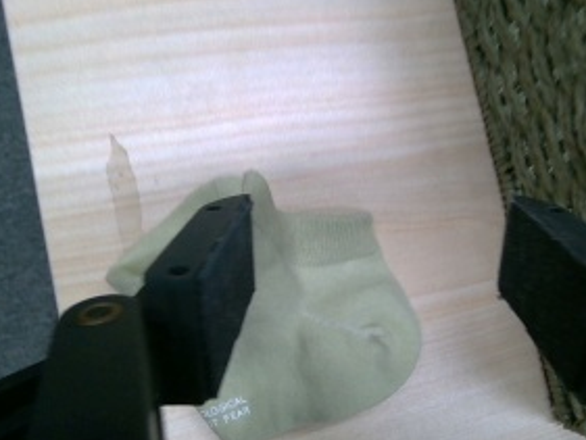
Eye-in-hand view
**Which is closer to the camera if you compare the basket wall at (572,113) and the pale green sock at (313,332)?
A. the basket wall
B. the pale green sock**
A

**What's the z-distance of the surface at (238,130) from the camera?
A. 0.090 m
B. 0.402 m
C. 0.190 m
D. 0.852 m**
C

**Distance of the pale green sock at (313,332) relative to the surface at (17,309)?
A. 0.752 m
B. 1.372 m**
A

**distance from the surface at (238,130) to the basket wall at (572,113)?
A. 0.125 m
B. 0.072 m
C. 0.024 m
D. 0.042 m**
A

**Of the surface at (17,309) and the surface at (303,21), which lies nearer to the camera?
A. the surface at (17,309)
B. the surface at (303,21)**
B

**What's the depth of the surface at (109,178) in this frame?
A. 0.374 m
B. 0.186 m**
B

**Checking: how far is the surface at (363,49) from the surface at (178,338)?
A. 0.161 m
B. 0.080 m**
A

